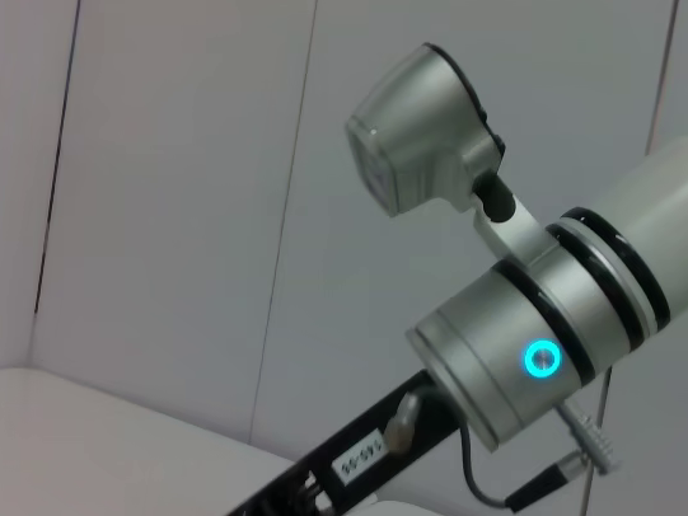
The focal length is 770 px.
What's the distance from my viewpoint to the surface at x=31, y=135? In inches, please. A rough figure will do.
42 in.
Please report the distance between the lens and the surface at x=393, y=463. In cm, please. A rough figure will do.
40 cm.
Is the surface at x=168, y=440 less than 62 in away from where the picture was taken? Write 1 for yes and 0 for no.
1
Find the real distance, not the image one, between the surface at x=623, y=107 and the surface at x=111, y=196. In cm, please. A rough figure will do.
66 cm.
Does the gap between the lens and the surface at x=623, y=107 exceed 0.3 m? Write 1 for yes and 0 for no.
1
